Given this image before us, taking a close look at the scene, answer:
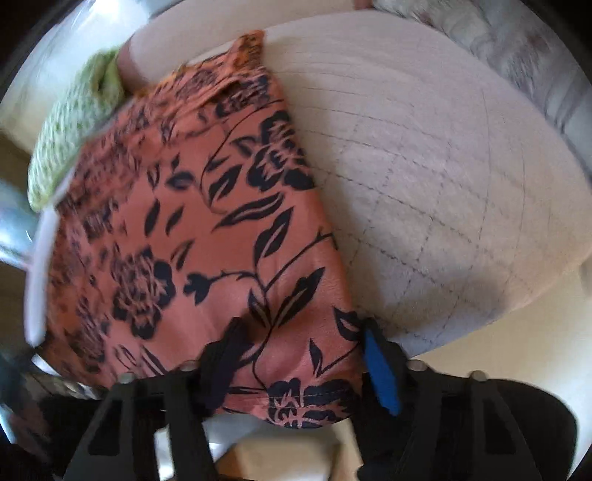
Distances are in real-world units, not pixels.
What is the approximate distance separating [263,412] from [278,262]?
3.06 inches

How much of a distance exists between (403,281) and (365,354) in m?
0.04

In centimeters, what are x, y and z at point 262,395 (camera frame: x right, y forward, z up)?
(-1.8, 9.6, -6.8)

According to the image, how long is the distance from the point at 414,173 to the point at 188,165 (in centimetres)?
14.1

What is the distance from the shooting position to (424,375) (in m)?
0.06

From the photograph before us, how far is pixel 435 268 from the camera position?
87mm

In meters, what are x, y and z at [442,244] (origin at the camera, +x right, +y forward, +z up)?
(0.066, 0.089, 0.007)

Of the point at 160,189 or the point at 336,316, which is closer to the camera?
the point at 336,316

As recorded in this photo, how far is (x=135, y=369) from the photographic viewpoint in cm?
11.3

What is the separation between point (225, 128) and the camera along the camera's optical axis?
0.13 m

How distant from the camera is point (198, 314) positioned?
0.358 ft

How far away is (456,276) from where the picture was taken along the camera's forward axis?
83 millimetres

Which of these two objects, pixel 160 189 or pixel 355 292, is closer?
pixel 355 292

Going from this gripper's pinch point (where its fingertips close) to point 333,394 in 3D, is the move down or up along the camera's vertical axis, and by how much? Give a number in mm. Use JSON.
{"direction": "down", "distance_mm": 24}

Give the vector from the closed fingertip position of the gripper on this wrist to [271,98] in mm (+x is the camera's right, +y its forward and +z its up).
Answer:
(-21, 1, 151)

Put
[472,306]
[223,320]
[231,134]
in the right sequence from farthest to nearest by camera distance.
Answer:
[231,134] > [223,320] > [472,306]

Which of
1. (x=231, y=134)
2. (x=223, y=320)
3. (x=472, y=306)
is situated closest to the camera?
(x=472, y=306)

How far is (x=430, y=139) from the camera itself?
0.10 m

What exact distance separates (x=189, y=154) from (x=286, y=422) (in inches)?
6.95

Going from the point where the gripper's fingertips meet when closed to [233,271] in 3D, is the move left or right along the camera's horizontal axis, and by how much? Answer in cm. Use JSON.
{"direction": "left", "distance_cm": 3.4}

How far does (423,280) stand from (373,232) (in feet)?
0.10

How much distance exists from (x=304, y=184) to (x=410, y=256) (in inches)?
2.41

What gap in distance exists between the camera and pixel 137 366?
0.11 metres

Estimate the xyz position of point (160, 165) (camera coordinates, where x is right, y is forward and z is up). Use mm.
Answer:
(-113, 146, 76)

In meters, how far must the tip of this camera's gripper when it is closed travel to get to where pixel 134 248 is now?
0.13

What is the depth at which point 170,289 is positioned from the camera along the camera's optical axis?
0.386 feet

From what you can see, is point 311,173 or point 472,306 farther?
point 311,173
